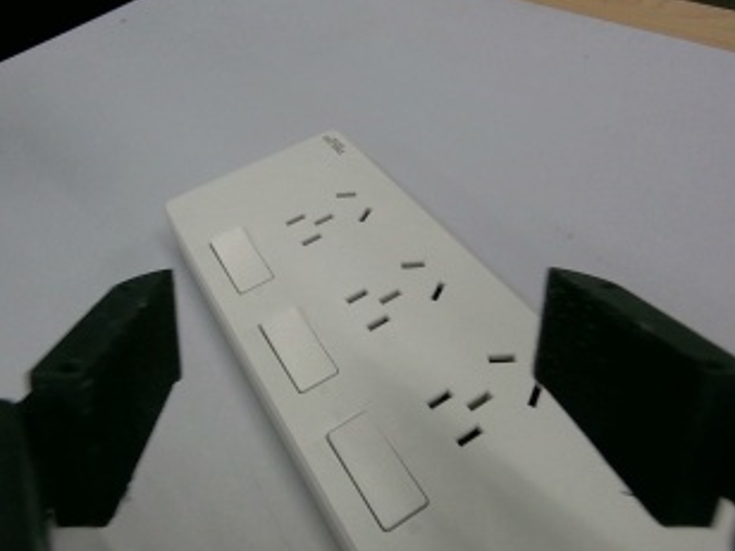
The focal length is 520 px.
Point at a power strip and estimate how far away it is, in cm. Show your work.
Pixel: (380, 330)
Endpoints: (315, 494), (526, 307)
Apparent span = √((526 − 315)² + (494 − 307)²) = 282 px
Real span ≈ 8.5 cm
Distance = focal length × real span / apparent span = 520 × 8.5 / 282 = 15.7 cm
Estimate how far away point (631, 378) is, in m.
0.077
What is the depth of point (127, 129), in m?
0.295
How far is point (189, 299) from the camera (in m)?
0.211
